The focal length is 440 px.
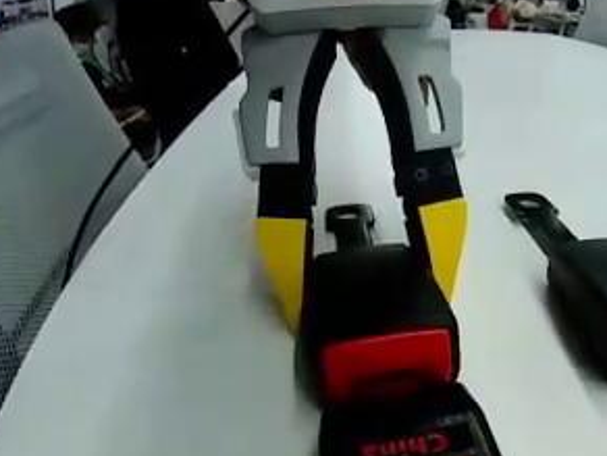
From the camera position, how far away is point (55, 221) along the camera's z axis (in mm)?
315

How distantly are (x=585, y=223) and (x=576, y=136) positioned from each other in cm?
19.7

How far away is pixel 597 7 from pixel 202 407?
6.314 ft

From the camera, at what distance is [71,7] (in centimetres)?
165.2

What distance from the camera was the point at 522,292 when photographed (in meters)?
0.183

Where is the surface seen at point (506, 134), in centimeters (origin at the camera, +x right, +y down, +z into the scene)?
(18.8, -9.5, 38.2)

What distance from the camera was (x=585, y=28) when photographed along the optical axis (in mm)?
1367

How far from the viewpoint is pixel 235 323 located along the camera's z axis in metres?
0.198

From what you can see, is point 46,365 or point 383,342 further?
point 46,365

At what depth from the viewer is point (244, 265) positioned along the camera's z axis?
241 mm

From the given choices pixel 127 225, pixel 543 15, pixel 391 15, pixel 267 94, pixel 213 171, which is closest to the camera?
pixel 391 15

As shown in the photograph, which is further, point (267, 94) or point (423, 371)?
point (267, 94)

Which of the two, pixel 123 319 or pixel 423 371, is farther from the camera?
pixel 123 319

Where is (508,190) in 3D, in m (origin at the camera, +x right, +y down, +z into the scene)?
(0.138, -0.029, 0.277)

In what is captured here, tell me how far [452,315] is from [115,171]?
35.2cm

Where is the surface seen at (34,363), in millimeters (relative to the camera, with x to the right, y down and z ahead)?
(-149, 64, 197)

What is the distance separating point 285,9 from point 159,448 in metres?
0.167

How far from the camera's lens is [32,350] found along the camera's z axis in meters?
0.207

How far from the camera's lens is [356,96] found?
1.889ft

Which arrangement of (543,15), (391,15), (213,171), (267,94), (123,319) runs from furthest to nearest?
1. (543,15)
2. (213,171)
3. (123,319)
4. (267,94)
5. (391,15)

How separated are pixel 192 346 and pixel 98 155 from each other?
265 millimetres

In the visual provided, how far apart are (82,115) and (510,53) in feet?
2.963

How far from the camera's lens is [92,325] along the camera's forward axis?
0.216 m
